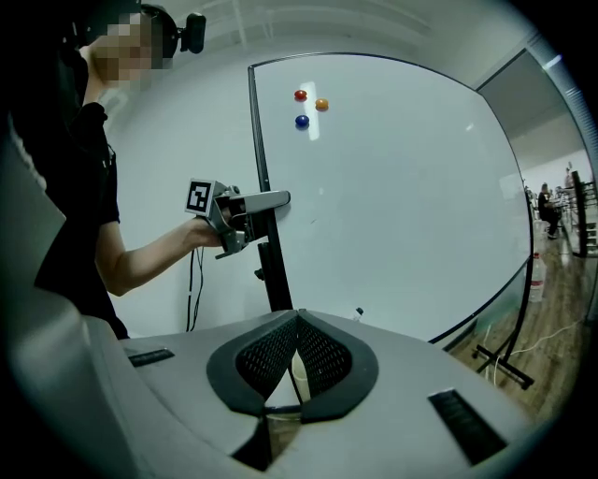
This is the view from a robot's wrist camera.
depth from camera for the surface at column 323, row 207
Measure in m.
It's about 0.318m away.
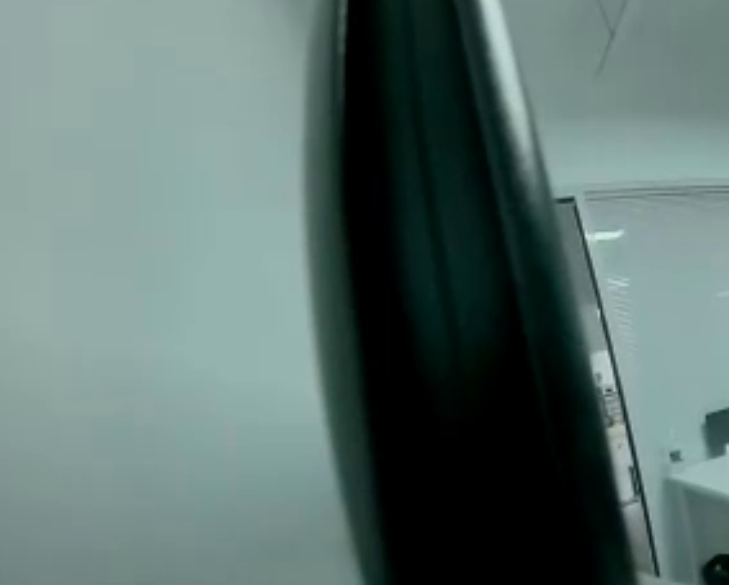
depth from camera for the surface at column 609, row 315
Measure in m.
It's about 1.619m away.
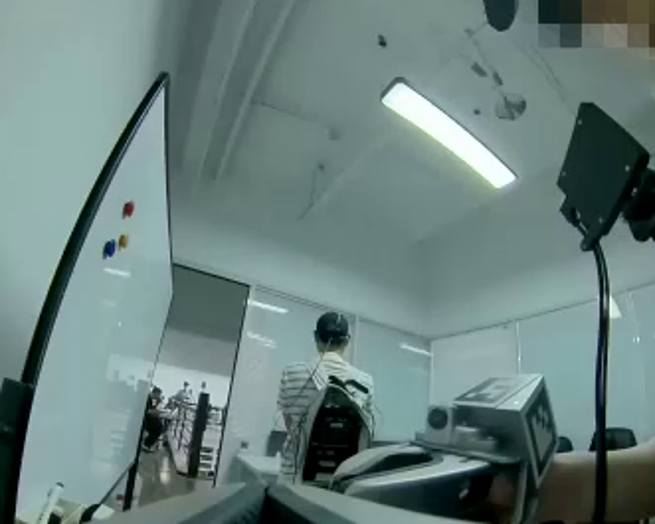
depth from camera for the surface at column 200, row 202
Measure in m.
It's about 2.667m away.
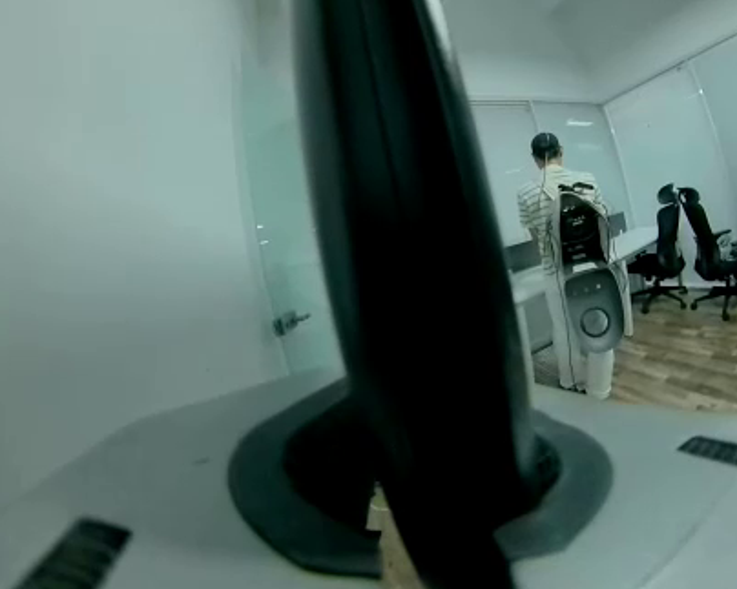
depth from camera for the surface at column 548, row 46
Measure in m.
It's about 1.731m away.
